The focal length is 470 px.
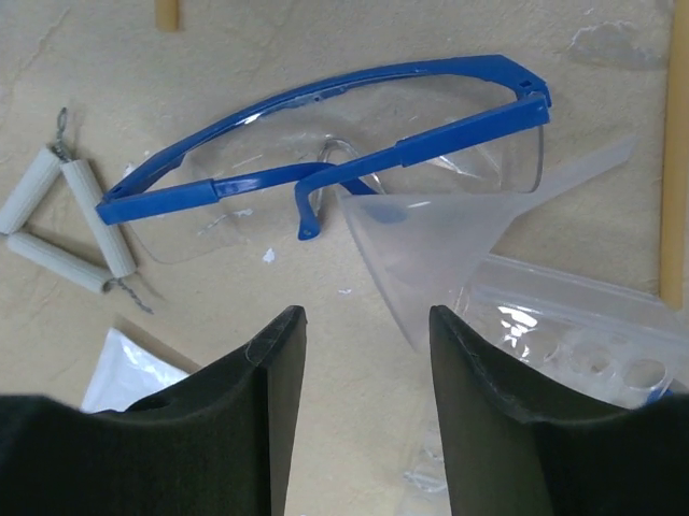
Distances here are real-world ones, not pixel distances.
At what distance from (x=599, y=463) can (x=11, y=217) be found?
25.8 cm

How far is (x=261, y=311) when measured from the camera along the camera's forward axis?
0.222m

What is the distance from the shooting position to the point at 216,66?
0.603ft

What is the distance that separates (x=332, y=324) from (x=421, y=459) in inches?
3.40

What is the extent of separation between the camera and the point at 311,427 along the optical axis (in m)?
0.242

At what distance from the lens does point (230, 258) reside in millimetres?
215

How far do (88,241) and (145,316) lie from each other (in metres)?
0.045

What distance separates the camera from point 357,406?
230 millimetres

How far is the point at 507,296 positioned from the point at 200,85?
0.482ft

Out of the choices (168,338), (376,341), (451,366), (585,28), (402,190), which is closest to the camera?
(451,366)

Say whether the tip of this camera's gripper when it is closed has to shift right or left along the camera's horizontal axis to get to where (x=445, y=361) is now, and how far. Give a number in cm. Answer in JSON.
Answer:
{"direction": "right", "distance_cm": 1.8}

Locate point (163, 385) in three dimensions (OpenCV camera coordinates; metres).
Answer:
(-0.094, 0.067, 0.247)

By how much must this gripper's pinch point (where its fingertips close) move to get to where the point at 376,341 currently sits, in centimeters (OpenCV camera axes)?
(0.8, 2.1, 6.4)

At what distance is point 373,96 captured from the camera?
0.570ft

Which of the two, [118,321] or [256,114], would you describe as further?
[118,321]

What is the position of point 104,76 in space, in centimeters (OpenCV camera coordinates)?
(-9.7, -7.4, 19.6)

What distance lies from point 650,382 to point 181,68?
231 millimetres

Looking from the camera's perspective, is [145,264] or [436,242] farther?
[145,264]

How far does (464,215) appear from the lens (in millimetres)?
168

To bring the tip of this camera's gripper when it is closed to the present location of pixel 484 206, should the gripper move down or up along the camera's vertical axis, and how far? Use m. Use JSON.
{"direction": "up", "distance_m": 0.036}

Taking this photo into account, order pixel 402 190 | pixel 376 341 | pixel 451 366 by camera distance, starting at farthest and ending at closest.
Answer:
pixel 376 341, pixel 402 190, pixel 451 366

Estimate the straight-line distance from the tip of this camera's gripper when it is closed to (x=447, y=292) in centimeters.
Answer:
4.9

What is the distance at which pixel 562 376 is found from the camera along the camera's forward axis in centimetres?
19.6

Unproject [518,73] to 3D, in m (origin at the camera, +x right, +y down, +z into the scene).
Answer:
(0.050, -0.053, 0.133)

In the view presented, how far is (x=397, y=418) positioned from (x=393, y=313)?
0.060m

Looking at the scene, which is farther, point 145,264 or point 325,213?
point 145,264

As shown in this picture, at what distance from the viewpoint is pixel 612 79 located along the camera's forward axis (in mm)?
153
